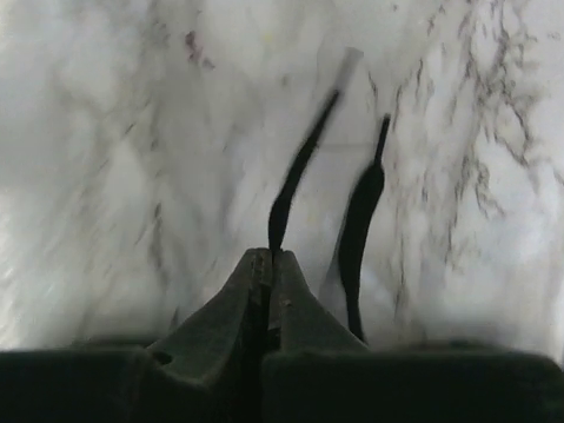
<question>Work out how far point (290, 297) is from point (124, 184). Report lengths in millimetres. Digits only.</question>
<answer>97</answer>
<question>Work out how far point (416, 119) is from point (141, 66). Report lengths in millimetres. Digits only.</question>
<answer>107</answer>
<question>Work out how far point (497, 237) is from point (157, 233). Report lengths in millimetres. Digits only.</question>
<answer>149</answer>
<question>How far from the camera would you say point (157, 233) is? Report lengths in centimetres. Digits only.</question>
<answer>18.5</answer>
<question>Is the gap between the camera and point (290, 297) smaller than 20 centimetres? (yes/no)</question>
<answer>Yes</answer>
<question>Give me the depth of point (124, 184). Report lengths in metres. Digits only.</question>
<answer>0.178</answer>
